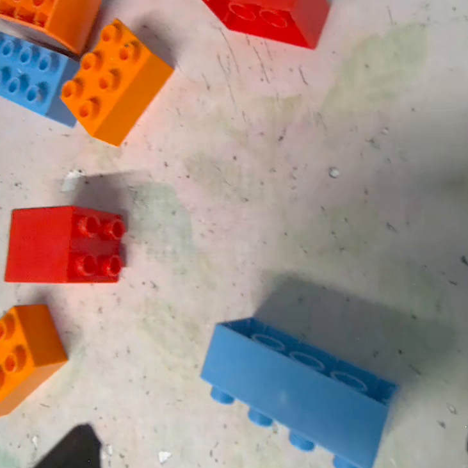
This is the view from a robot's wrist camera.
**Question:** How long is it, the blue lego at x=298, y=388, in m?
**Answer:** I'd guess 0.062 m.

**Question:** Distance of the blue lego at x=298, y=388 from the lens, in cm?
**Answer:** I'd estimate 14.0 cm.

